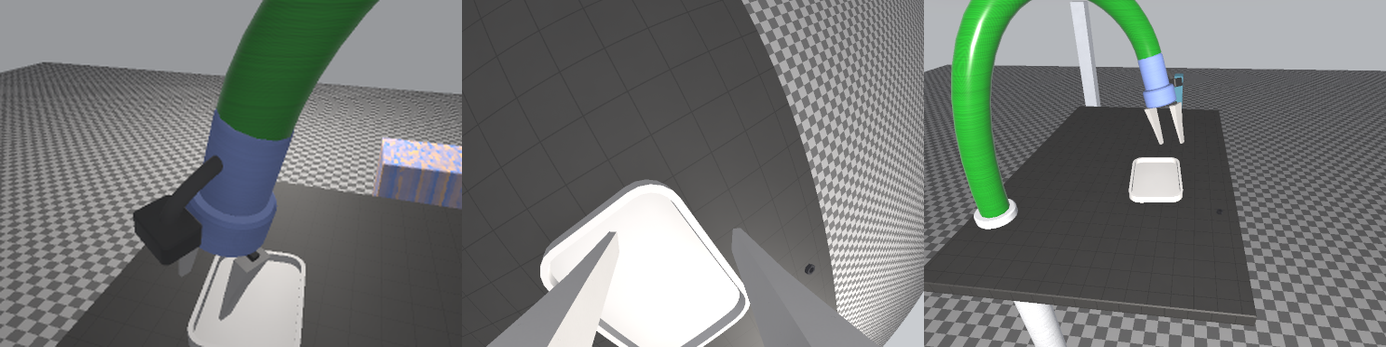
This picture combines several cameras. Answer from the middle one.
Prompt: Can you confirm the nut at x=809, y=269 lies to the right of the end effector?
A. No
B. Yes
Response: B

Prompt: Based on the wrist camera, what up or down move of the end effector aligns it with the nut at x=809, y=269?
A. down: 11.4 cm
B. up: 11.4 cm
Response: A

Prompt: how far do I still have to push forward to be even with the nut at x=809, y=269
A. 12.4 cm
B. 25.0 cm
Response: A

